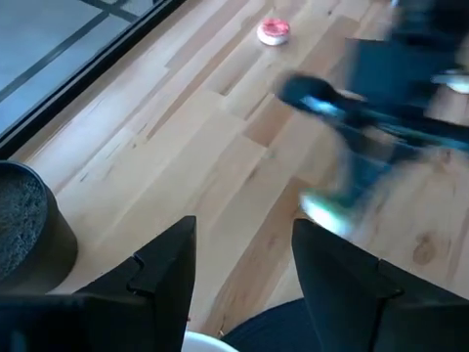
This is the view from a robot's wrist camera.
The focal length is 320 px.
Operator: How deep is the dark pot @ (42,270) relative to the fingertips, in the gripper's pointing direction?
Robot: 129 mm.
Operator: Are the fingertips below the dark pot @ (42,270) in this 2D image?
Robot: No.
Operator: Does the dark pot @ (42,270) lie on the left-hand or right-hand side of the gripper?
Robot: Left.
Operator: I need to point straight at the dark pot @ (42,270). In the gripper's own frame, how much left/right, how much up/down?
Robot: 164 mm to the left, then 110 mm down.
